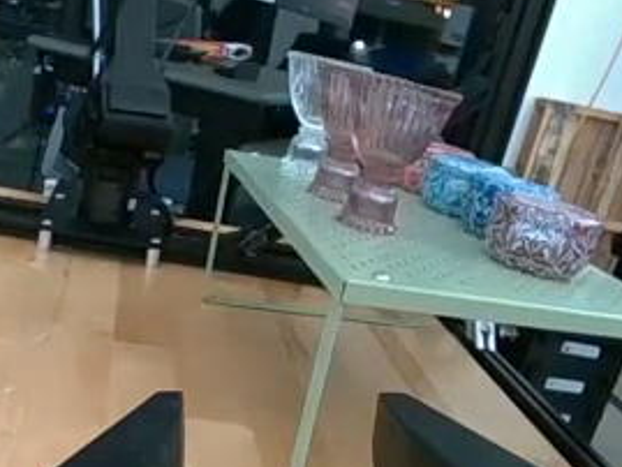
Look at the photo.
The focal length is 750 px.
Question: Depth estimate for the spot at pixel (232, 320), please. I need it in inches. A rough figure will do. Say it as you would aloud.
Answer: twenty-five inches

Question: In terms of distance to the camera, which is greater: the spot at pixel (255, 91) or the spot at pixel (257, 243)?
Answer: the spot at pixel (255, 91)

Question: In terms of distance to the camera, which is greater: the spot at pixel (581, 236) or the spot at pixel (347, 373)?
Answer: the spot at pixel (347, 373)

